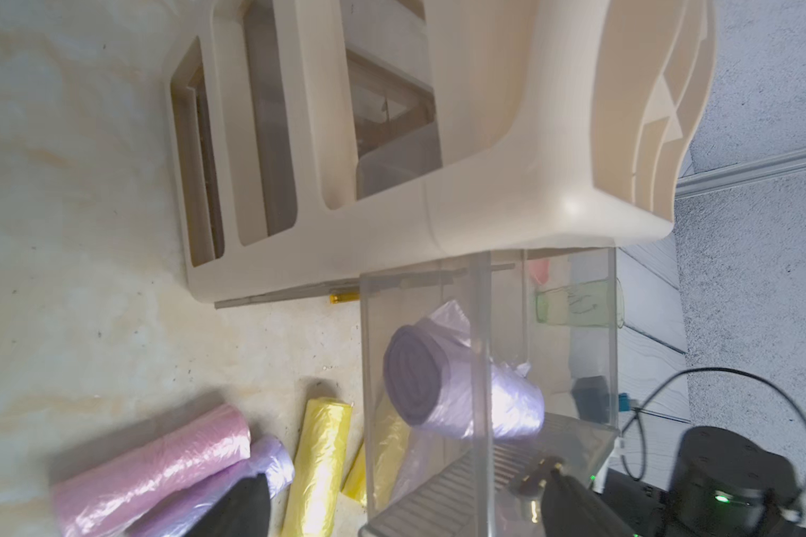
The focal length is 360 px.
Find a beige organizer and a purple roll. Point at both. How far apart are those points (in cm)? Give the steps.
Beige organizer: at (439, 103), depth ≈ 10.7 cm
Purple roll: at (156, 532), depth ≈ 20.3 cm
Gap in the image plane ≈ 23.7 cm
Depth gap = 20.3 − 10.7 = 9.6 cm
Distance = √(gap in the image plane² + depth gap²) = √(23.7² + 9.6²) = 25.6 cm
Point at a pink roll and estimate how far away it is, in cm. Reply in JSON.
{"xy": [103, 499], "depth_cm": 18.7}
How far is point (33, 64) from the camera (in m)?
0.20
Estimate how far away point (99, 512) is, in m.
0.18
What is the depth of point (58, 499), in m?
0.18
